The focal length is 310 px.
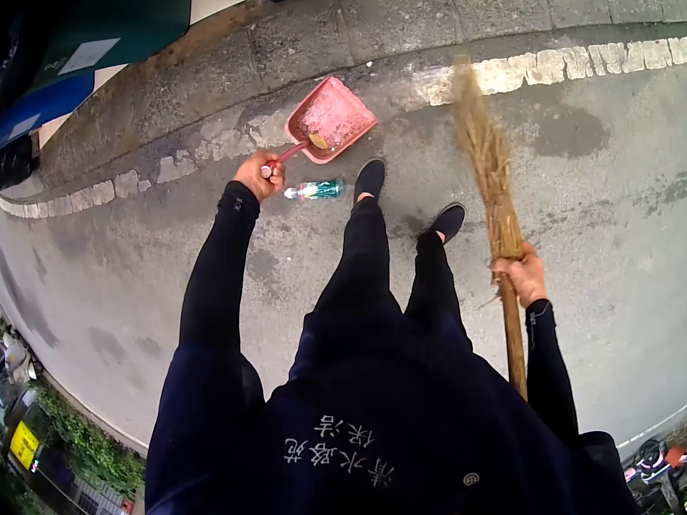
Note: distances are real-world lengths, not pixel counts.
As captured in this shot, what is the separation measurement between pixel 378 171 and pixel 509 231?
2.240 ft

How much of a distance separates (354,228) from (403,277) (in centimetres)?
51.3

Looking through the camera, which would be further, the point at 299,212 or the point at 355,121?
the point at 299,212

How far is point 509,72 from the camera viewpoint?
883mm

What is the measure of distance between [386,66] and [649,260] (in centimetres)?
176.0

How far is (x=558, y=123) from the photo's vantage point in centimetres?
92.5

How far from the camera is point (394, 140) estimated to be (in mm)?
1098

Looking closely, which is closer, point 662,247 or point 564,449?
point 564,449

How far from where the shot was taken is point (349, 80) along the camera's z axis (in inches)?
41.60

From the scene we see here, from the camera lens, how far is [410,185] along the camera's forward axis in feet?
3.778

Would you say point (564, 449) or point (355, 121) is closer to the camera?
point (564, 449)

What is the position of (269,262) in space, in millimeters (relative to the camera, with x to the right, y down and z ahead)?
(-362, 21, 1463)

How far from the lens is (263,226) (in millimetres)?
1396

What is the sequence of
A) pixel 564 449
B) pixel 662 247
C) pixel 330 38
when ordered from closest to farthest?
pixel 564 449 < pixel 330 38 < pixel 662 247

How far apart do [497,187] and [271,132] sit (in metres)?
0.916

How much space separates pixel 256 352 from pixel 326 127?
142.7 centimetres

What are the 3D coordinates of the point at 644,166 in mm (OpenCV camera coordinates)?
(1395, -475, 884)

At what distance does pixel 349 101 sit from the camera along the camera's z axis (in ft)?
3.417

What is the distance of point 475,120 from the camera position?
2.745ft

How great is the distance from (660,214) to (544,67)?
3.476 feet

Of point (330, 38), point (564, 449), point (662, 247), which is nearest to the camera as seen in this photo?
point (564, 449)

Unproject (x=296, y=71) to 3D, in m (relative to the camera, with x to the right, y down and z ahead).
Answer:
(-0.219, -0.710, 1.027)

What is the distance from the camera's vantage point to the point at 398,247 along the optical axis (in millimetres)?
1296
